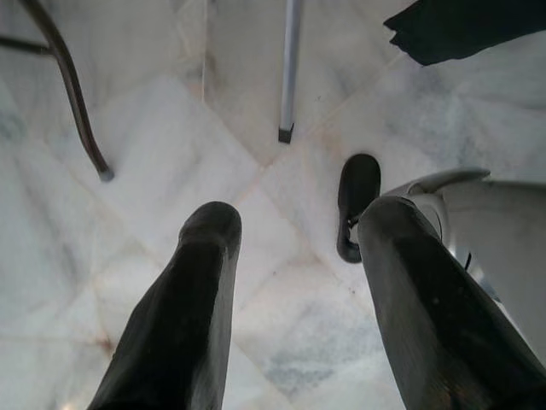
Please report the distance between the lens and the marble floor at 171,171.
Approximately 63.0 cm.
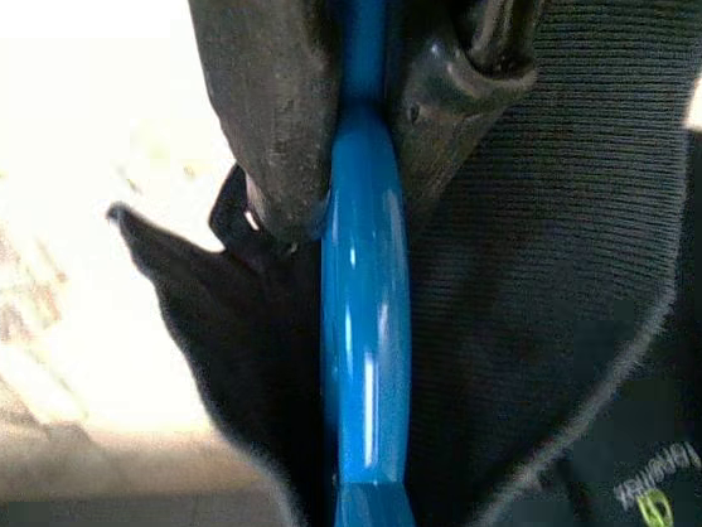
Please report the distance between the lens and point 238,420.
Approximately 7.5 cm.
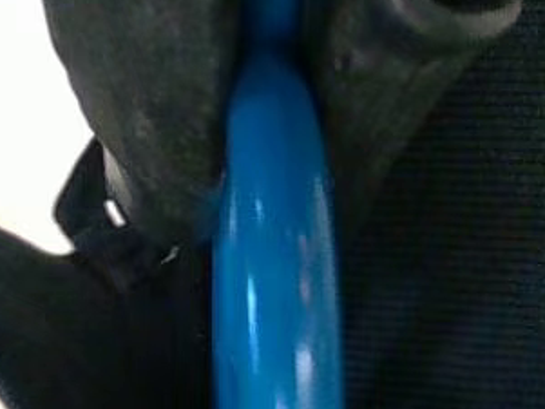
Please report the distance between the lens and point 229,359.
Approximately 6.3 cm.
